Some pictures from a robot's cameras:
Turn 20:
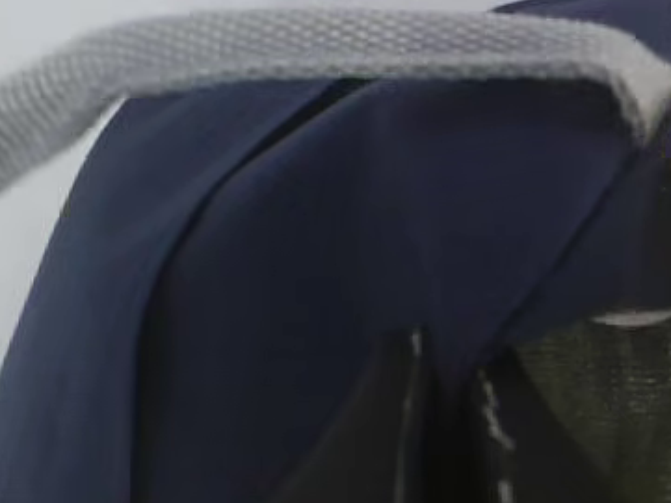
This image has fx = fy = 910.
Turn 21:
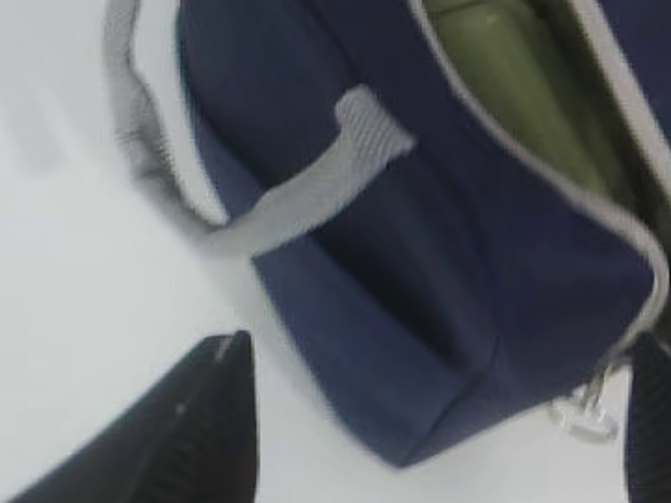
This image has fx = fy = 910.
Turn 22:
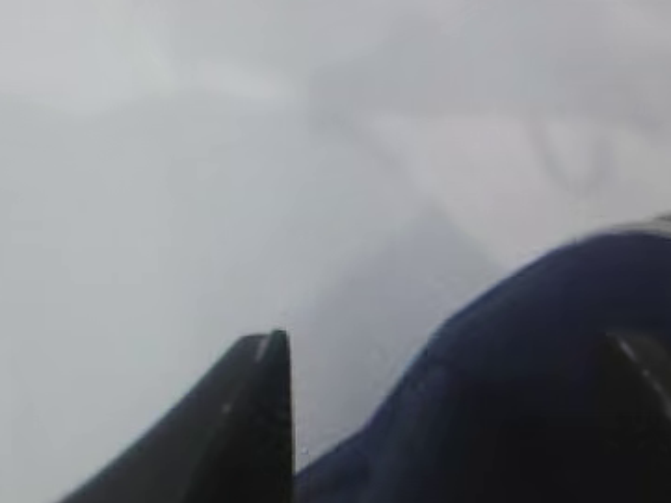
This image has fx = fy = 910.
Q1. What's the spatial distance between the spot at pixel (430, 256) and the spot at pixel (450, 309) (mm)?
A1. Approximately 24mm.

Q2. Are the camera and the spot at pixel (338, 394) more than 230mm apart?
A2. Yes.

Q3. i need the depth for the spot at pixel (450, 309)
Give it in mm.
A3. Approximately 371mm.

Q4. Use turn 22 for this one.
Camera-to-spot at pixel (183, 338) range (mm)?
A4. Approximately 346mm.

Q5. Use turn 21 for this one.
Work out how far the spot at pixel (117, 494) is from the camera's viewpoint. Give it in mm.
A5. Approximately 84mm.

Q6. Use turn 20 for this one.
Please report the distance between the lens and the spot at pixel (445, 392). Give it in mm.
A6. Approximately 106mm.

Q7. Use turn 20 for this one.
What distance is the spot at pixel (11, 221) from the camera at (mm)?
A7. Approximately 330mm.

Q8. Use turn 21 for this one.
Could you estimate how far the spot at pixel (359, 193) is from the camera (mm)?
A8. Approximately 248mm.

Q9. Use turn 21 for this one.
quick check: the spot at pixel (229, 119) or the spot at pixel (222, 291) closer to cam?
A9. The spot at pixel (229, 119).

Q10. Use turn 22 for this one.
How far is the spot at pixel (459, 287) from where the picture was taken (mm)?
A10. Approximately 376mm.

